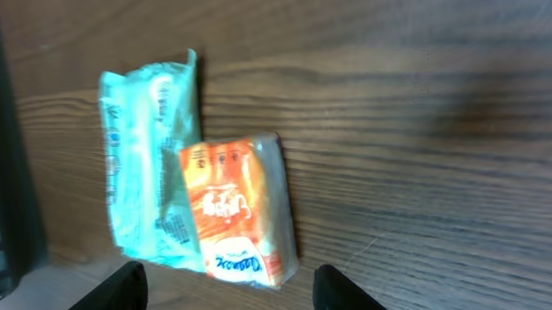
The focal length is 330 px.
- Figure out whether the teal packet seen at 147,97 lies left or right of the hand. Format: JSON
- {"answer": "left"}
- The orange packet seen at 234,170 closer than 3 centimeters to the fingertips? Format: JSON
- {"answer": false}
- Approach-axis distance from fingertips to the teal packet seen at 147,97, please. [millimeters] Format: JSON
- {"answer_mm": 117}
